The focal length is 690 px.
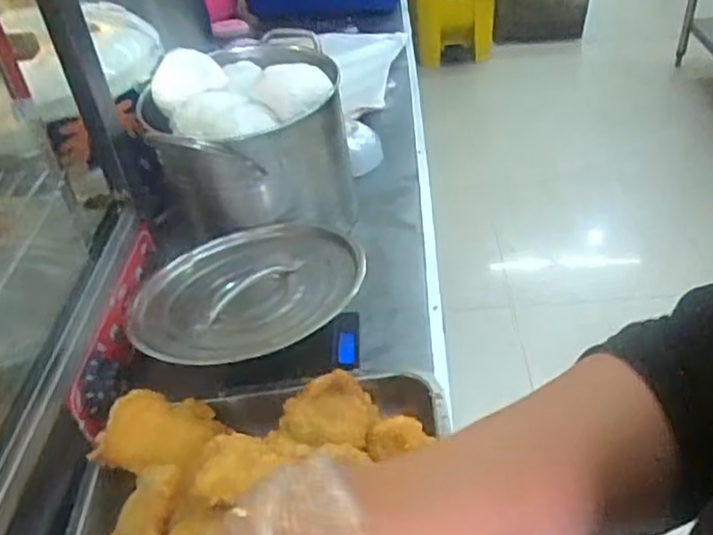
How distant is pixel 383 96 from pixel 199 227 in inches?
17.07

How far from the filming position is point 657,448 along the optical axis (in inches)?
13.32

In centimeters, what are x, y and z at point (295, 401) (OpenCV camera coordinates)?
(-4.8, 10.8, 56.8)

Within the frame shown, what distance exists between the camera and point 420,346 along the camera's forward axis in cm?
70.3

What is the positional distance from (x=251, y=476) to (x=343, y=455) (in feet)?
0.239

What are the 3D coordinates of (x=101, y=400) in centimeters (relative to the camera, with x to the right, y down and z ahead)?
(-20.8, 10.9, 59.2)

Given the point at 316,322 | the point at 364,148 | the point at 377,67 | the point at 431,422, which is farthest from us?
the point at 377,67

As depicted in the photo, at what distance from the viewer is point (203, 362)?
57.7cm

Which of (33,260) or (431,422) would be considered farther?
(33,260)

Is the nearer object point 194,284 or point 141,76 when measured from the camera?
point 194,284

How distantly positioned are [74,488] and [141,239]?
0.253 metres

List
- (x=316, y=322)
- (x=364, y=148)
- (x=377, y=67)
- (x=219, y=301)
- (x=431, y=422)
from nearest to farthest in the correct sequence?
(x=431, y=422)
(x=316, y=322)
(x=219, y=301)
(x=364, y=148)
(x=377, y=67)

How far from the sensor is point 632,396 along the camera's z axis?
0.338m

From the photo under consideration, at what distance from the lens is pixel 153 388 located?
603 mm

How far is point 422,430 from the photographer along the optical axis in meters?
0.542

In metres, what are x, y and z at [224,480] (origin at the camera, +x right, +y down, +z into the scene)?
(-0.092, 0.149, 0.496)

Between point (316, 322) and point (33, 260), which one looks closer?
point (316, 322)

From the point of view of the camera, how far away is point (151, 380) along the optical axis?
602 mm

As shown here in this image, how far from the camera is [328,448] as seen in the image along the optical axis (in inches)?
21.25

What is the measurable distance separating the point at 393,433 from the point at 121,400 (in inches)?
8.83

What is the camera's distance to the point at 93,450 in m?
0.579

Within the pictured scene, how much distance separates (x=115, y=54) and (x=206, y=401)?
432 mm

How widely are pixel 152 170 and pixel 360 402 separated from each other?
0.313 m
